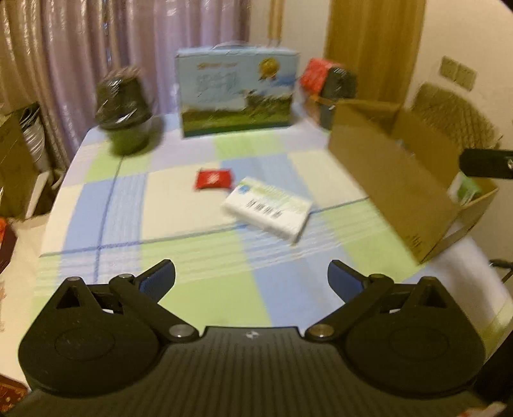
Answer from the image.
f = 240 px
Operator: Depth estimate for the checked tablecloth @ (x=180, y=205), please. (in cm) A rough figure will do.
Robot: 39
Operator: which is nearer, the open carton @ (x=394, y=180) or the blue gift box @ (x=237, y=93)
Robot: open carton
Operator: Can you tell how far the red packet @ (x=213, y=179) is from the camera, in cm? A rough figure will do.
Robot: 41
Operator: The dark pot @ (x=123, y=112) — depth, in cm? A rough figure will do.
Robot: 39
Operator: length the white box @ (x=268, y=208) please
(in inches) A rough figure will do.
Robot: 5
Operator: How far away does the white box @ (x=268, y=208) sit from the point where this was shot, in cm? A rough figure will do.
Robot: 36
